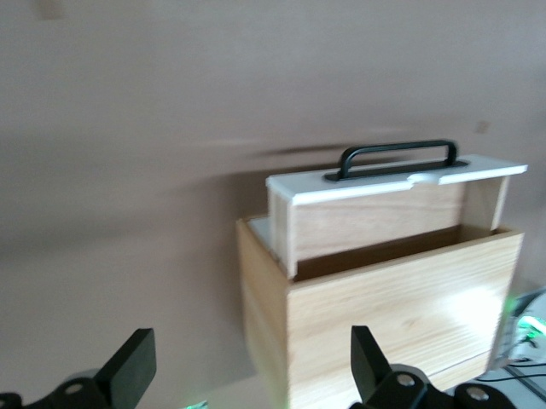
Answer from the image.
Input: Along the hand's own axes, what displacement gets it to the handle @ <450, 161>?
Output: Right 231 mm, then up 99 mm, then forward 262 mm
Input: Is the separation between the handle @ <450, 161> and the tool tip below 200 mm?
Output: No
